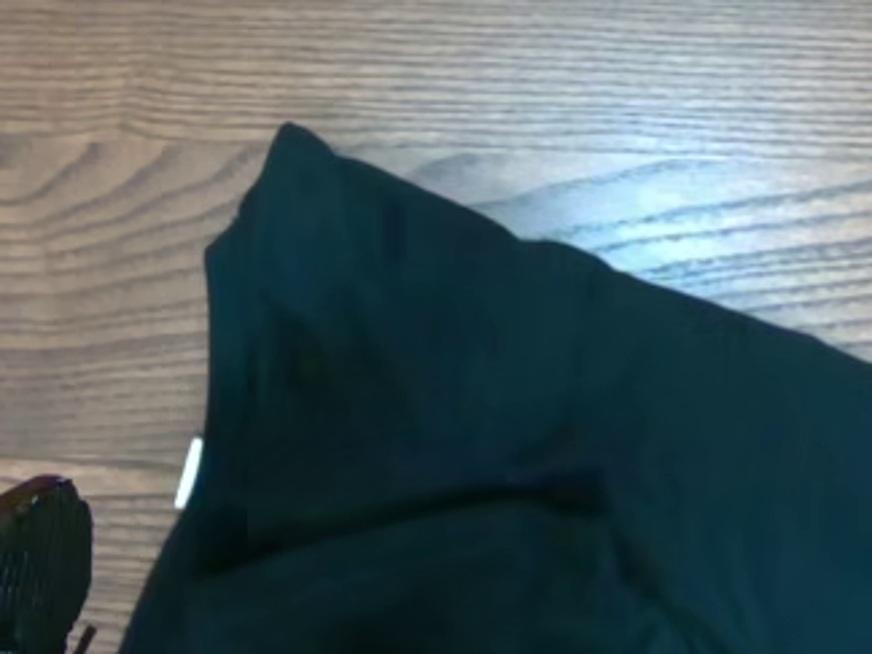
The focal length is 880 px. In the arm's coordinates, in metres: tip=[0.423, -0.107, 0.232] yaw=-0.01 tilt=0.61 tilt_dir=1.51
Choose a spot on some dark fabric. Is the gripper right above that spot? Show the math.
Dark fabric: pixel (461, 375)
Going straight down, the gripper lands at: (481, 409)
Error right in the image: about -0.008 m
Error up in the image: about 0.013 m
Image right, in the arm's axes = (cos(yaw), sin(yaw)) = (cos(-0.01), sin(-0.01)) = (1.000, -0.010)
Image up, in the arm's axes = (-sin(yaw), cos(yaw)) = (0.010, 1.000)
Move = error right * image right + error up * image up = -0.008 * (1.000, -0.010) + 0.013 * (0.010, 1.000) = (-0.008, 0.013) m
New position = tip + move = (0.423, -0.107) + (-0.008, 0.013) = (0.415, -0.094) m
Length of the move = sqrt((-0.008)^2 + 0.013^2) = 0.015 m
Lined up (within 0.02 m)? 0.015 < 0.02, so yes
